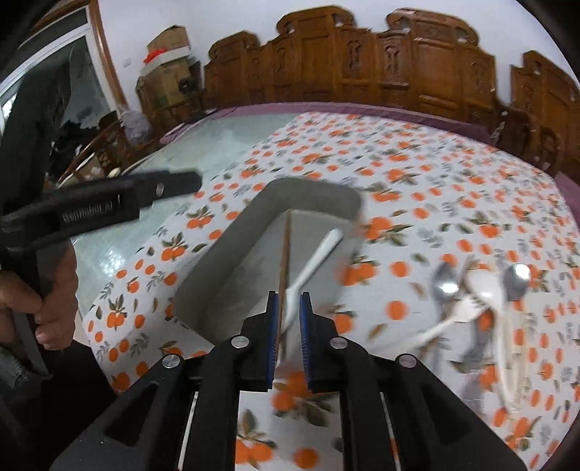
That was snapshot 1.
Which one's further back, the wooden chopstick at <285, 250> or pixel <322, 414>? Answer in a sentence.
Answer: As for the wooden chopstick at <285, 250> and pixel <322, 414>, the farther away is the wooden chopstick at <285, 250>.
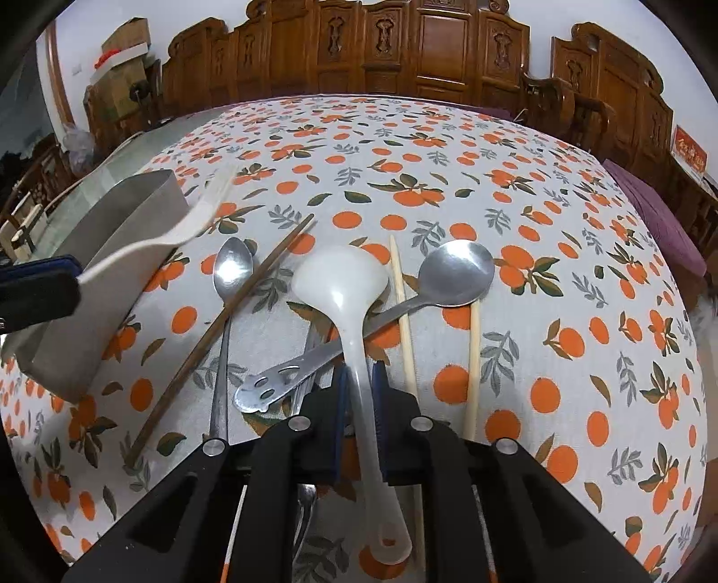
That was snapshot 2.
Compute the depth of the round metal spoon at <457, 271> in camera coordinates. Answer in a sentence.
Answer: The camera sees the round metal spoon at <457, 271> at a depth of 5.7 inches.
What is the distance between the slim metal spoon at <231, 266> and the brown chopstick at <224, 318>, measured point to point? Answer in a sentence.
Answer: The slim metal spoon at <231, 266> and the brown chopstick at <224, 318> sit about 1.4 inches from each other.
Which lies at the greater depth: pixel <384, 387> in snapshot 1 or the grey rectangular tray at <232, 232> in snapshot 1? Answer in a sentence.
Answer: When pixel <384, 387> in snapshot 1 and the grey rectangular tray at <232, 232> in snapshot 1 are compared by camera distance, the farther is the grey rectangular tray at <232, 232> in snapshot 1.
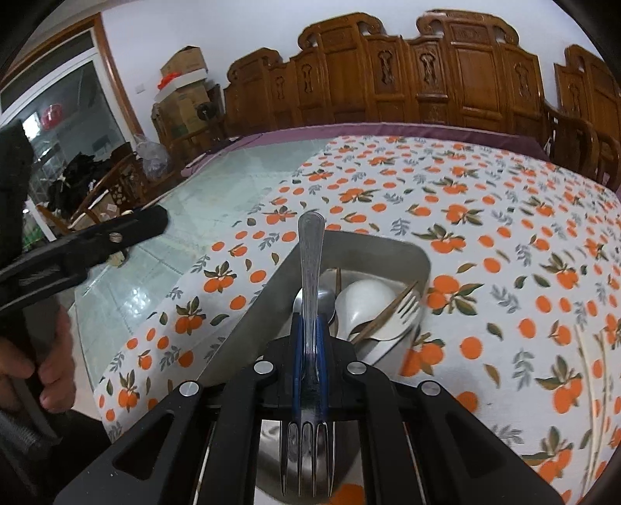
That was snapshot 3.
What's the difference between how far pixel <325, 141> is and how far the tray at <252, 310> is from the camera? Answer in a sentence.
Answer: Behind the tray at <252, 310>, at a greater camera distance, sits pixel <325, 141>, by 16.7 inches.
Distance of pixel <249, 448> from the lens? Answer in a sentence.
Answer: Measured from the camera, pixel <249, 448> is 1.8 inches away.
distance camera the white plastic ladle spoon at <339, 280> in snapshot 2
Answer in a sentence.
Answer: The estimated depth of the white plastic ladle spoon at <339, 280> in snapshot 2 from the camera is 5.8 inches.
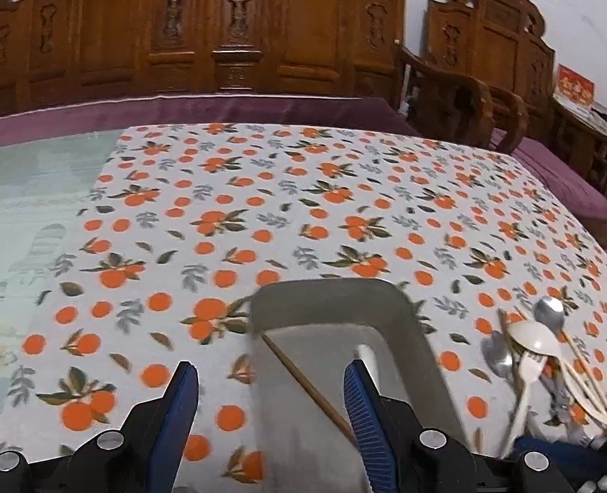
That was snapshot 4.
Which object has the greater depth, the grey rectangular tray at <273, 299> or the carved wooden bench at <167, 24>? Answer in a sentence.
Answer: Comparing the carved wooden bench at <167, 24> and the grey rectangular tray at <273, 299>, the more distant object is the carved wooden bench.
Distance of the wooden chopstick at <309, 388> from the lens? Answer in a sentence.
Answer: The depth of the wooden chopstick at <309, 388> is 10.0 inches.
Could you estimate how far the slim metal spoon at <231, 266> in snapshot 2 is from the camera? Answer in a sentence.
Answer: The slim metal spoon at <231, 266> in snapshot 2 lies at roughly 6.5 inches from the camera.
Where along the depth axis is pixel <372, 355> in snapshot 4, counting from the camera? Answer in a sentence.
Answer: Looking through the camera, pixel <372, 355> in snapshot 4 is about 11.0 inches away.
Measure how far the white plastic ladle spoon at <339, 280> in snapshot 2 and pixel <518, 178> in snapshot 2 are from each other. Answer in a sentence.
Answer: Pixel <518, 178> in snapshot 2 lies at a distance from the white plastic ladle spoon at <339, 280> in snapshot 2 of about 9.8 inches.
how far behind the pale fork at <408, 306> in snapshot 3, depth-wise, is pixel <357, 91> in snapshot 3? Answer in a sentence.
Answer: The depth of pixel <357, 91> in snapshot 3 minus the depth of the pale fork at <408, 306> in snapshot 3 comes out to 33.2 inches.
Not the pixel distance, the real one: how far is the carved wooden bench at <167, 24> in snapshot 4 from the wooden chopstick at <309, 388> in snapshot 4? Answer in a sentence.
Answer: As the crow flies, the carved wooden bench at <167, 24> in snapshot 4 to the wooden chopstick at <309, 388> in snapshot 4 is 49.2 inches.
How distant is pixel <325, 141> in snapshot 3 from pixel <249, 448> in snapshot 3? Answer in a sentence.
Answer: The distance of pixel <249, 448> in snapshot 3 from pixel <325, 141> in snapshot 3 is about 27.0 inches.
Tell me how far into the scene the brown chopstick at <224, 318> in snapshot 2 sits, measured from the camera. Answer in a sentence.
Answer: Looking through the camera, the brown chopstick at <224, 318> in snapshot 2 is about 5.9 inches away.
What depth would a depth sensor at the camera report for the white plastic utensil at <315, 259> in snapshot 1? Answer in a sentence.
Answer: The camera is separated from the white plastic utensil at <315, 259> in snapshot 1 by 9.5 inches.
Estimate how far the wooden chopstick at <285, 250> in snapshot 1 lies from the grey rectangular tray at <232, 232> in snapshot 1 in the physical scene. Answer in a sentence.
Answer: The grey rectangular tray at <232, 232> in snapshot 1 and the wooden chopstick at <285, 250> in snapshot 1 are 2.6 inches apart.
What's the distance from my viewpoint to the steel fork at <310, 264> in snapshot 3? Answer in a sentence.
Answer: The range from the camera to the steel fork at <310, 264> in snapshot 3 is 5.5 inches.
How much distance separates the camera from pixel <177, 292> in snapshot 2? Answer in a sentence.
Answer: The z-distance from the camera to pixel <177, 292> in snapshot 2 is 6.6 inches.
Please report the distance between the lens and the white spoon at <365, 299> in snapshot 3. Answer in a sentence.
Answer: In camera coordinates, the white spoon at <365, 299> in snapshot 3 has a depth of 7.7 inches.
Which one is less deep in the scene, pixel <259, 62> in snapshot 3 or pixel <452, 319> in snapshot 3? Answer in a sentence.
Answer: Of pixel <259, 62> in snapshot 3 and pixel <452, 319> in snapshot 3, the lower depth value goes to pixel <452, 319> in snapshot 3.
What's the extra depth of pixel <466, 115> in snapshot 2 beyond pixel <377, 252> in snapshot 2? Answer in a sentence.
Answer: Taking pixel <377, 252> in snapshot 2 as the reference, pixel <466, 115> in snapshot 2 is farther away by 8.4 inches.
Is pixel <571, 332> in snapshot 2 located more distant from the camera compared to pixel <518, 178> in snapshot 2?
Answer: No
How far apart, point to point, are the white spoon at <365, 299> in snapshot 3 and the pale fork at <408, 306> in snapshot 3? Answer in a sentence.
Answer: A straight line from the white spoon at <365, 299> in snapshot 3 to the pale fork at <408, 306> in snapshot 3 would be 1.5 inches long.
